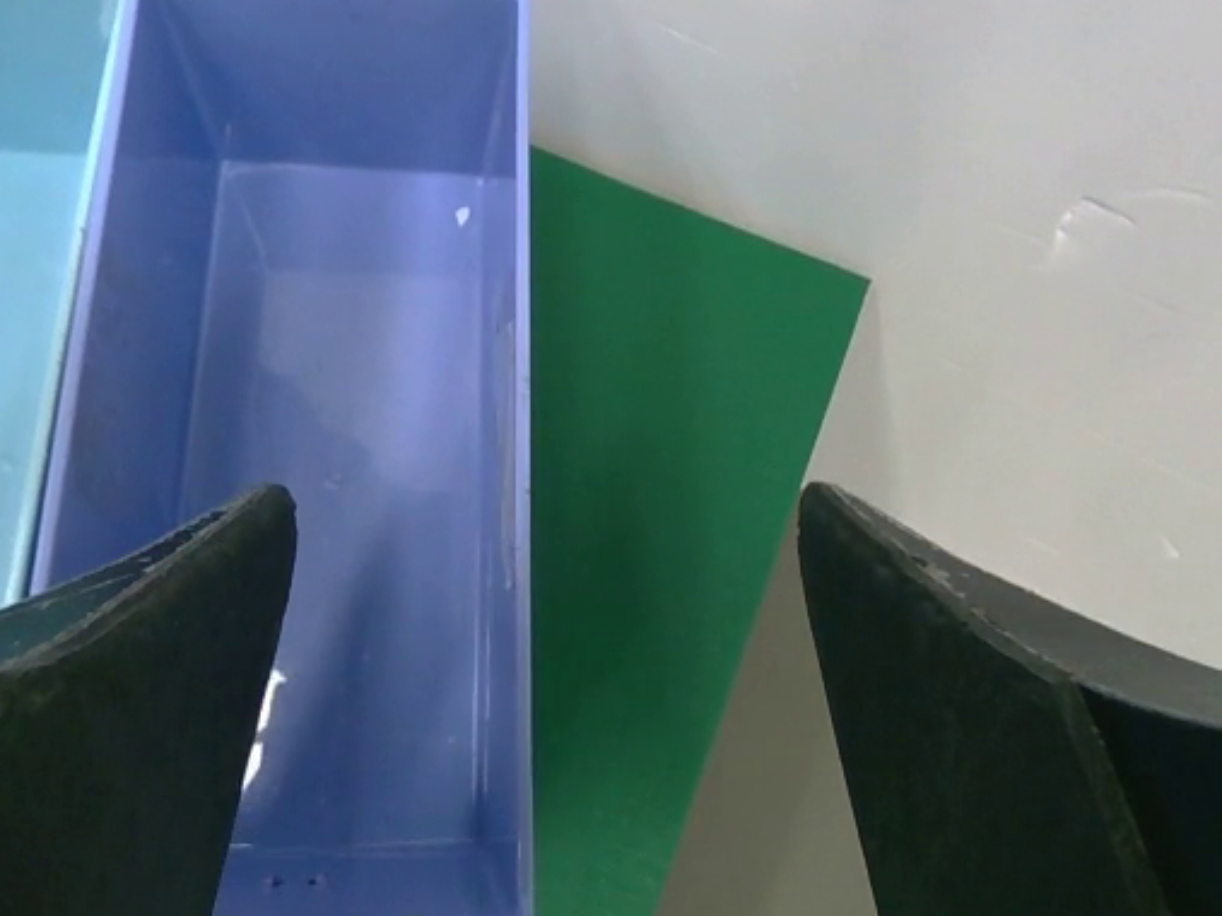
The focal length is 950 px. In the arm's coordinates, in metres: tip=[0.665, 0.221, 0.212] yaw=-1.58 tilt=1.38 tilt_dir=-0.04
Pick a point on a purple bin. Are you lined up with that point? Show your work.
Purple bin: at (331, 398)
Where the gripper would land if lowered straight down: (493, 619)
Gap right in the picture ≈ -0.040 m
Gap up in the picture ≈ 0.047 m
Picture right, in the arm's axes = (cos(yaw), sin(yaw)) = (cos(-1.58), sin(-1.58)) = (-0.009, -1.000)
Picture up, in the arm's axes = (-sin(yaw), cos(yaw)) = (1.000, -0.009)
Move = gap right × picture right + gap up × picture up = -0.040 × (-0.009, -1.000) + 0.047 × (1.000, -0.009) = (0.047, 0.040) m
Target = tip + move = (0.665, 0.221) + (0.047, 0.040) = (0.712, 0.261) m
Distance to move = √(0.047² + 0.040²) = 0.062 m
Lined up (within 0.02 m)? 0.062 ≥ 0.02, so no
